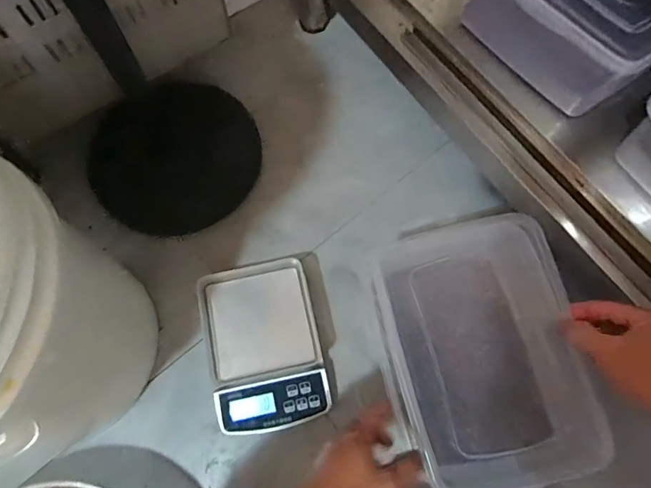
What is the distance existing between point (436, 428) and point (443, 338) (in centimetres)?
10.9

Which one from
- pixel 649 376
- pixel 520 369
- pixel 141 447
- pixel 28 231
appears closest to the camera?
pixel 28 231

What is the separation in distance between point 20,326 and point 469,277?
48.2 centimetres

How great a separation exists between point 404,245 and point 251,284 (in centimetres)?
23.0

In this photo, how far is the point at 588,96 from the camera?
552mm

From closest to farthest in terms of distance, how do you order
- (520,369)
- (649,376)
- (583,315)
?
(649,376) < (583,315) < (520,369)

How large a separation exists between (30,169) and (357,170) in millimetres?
555

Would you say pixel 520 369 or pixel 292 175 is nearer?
pixel 520 369

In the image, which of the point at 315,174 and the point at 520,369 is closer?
the point at 520,369

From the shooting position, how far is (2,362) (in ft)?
1.018

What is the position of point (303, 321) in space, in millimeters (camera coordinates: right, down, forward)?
(-34, 112, 642)

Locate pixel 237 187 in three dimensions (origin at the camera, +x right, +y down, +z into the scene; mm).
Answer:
(-154, -98, 754)

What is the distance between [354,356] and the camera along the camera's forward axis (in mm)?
686

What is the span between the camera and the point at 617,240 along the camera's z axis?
1.758 ft

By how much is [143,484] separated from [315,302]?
0.348 m

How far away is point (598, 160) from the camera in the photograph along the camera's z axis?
0.565 metres

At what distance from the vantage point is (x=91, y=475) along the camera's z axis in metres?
0.588

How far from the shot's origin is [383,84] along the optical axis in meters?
0.810

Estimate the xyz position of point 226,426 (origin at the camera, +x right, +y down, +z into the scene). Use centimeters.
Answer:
(-13.8, 25.2, 60.8)

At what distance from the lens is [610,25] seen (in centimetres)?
47.5

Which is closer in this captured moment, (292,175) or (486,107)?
(486,107)

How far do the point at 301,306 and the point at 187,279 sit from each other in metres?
0.205

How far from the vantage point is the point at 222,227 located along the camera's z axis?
0.750 metres
